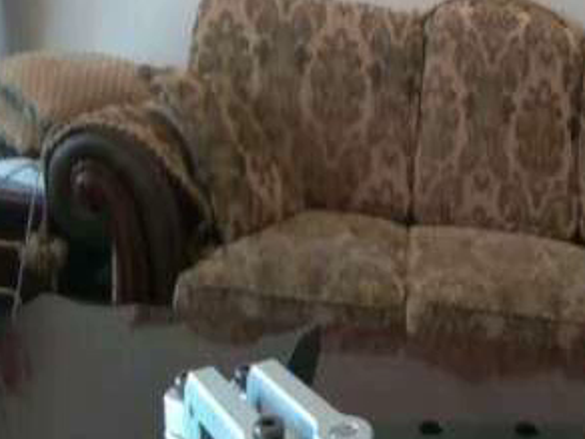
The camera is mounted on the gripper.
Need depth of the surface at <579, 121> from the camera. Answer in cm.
193.2 centimeters

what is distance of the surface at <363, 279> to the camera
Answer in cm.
152.9 centimeters

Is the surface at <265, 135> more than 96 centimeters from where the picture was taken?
Yes

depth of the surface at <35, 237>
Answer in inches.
67.2 inches

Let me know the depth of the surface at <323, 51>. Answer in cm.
204.5 centimeters

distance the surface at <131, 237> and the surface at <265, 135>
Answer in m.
0.575 meters

